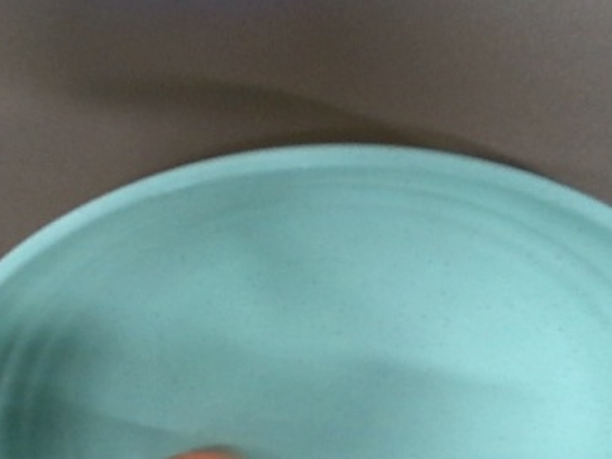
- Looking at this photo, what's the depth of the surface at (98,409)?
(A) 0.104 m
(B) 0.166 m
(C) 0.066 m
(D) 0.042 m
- B
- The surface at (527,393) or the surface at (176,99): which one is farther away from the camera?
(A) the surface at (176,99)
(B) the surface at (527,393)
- B
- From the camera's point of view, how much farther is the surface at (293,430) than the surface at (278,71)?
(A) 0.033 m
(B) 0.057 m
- A
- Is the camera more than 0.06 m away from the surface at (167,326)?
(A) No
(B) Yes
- B
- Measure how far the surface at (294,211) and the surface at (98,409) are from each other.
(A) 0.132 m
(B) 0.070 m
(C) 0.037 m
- B
